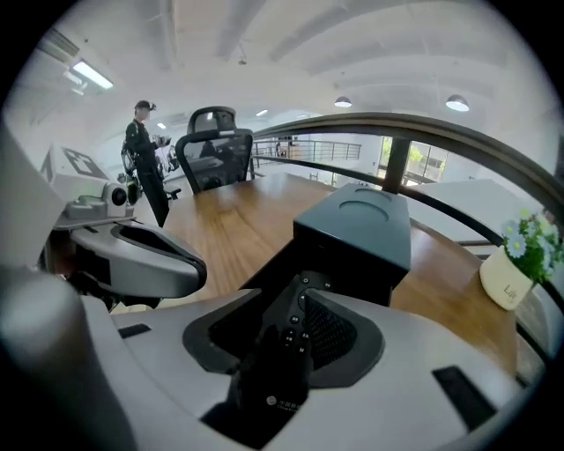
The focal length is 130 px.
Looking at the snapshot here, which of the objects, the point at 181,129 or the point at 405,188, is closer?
the point at 405,188

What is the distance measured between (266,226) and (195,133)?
61.9 cm

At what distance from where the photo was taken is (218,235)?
27.0 cm

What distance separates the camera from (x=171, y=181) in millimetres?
1020

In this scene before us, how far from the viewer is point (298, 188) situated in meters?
0.50

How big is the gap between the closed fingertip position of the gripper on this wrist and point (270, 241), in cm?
14.4

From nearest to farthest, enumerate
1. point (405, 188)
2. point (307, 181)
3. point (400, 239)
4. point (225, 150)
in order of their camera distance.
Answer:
1. point (400, 239)
2. point (405, 188)
3. point (307, 181)
4. point (225, 150)

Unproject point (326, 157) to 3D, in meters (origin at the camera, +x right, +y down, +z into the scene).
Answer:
(1.728, -2.727, 4.836)

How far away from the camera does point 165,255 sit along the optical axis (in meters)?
0.07

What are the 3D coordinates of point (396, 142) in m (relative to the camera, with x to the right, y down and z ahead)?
(0.354, -0.262, 0.303)

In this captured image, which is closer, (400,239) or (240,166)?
(400,239)

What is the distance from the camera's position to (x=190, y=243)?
0.25m

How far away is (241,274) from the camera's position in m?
0.19

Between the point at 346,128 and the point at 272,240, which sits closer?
the point at 272,240

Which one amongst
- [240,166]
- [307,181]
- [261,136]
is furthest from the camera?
[261,136]

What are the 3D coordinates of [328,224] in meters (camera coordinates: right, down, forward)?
(0.058, -0.002, 0.166)

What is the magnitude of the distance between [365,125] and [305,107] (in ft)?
15.28

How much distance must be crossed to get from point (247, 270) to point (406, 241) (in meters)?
0.22

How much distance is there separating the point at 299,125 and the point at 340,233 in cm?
70.3

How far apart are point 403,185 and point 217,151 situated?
2.859ft

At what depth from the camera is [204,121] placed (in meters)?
0.52

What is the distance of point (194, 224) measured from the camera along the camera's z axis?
317mm

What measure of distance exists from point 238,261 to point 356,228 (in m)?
0.18

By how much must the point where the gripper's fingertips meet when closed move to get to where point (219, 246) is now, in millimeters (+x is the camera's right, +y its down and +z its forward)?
(-114, -14, 135)

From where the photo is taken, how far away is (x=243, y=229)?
11.24 inches

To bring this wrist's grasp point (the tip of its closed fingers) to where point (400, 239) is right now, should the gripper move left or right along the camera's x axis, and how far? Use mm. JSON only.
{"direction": "right", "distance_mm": 150}

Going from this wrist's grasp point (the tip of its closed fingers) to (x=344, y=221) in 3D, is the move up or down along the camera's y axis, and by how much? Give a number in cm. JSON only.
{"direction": "up", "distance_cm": 5.9}
